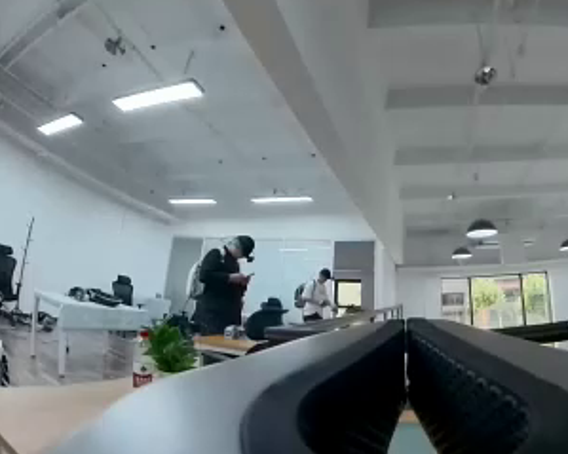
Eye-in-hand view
What is the depth value of pixel (293, 25) in cm? Around 110 centimeters.
Please compute the straight-line distance between pixel (437, 75) and pixel (517, 219). (in cm) My estimate is 465 centimeters.
Please compute the straight-line distance between pixel (361, 198) and pixel (447, 291). (in cm) Estimated: 456 centimeters.
How far is pixel (451, 192) from me, looking through this camera in cm? 534 centimeters or so.
How much more depth does pixel (251, 133) have than pixel (437, 75) in cm? By about 217 centimeters.
Compared with pixel (447, 291), is pixel (361, 198) farther from the camera? Answer yes or no. no
Give me the range from the camera to pixel (517, 219). (in cm) Close to 520 centimeters.
